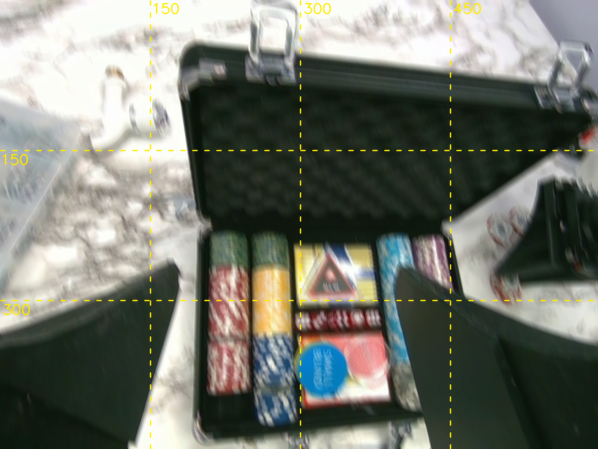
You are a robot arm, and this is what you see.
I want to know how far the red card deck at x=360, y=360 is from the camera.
37.5 cm

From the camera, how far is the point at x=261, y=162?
30.4 cm

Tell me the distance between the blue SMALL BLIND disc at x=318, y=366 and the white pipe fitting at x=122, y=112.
35.9 cm

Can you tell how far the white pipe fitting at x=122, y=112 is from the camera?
42.7 cm

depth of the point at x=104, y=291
37.8 cm

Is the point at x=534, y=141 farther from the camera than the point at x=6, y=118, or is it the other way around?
The point at x=6, y=118

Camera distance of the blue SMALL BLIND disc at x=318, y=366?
35.6 cm

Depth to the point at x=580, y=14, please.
65.1 cm

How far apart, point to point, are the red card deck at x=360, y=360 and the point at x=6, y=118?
45.5 cm

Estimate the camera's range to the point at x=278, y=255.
37.9 cm

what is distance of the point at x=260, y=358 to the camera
34.7 cm

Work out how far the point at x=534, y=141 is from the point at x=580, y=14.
56.4 cm

